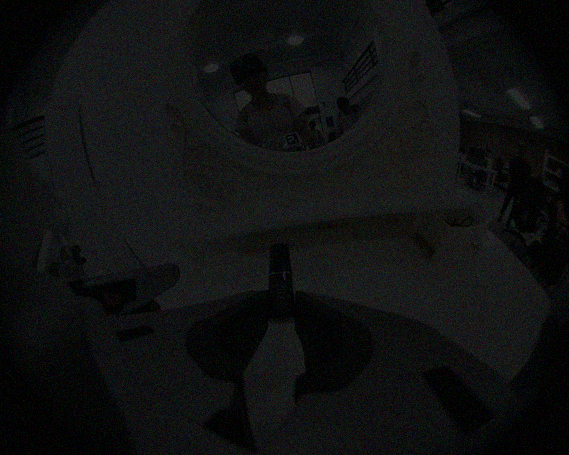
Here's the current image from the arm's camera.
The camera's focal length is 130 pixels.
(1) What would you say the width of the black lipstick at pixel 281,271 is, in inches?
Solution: 0.8 inches.
